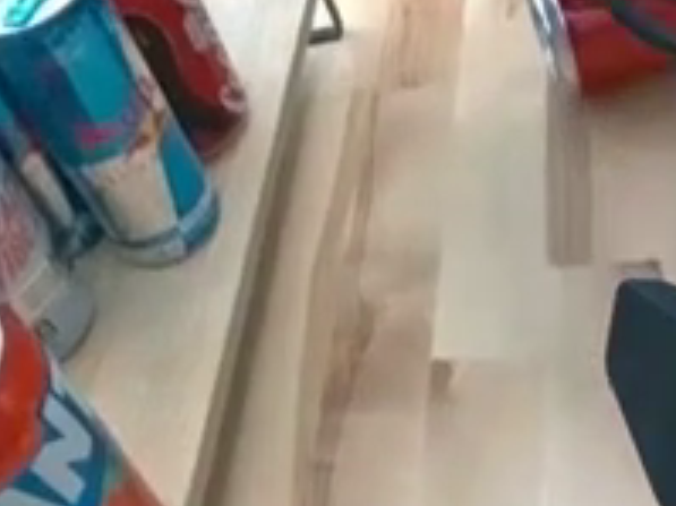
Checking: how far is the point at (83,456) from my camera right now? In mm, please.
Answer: Around 320 millimetres.
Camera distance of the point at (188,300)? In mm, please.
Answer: Around 465 millimetres.
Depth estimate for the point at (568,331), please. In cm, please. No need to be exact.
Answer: Around 46 centimetres.
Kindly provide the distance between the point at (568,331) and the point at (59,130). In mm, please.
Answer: Around 214 millimetres.
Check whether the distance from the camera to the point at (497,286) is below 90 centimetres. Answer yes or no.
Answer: Yes.
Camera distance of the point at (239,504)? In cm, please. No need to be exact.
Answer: Around 45 centimetres.
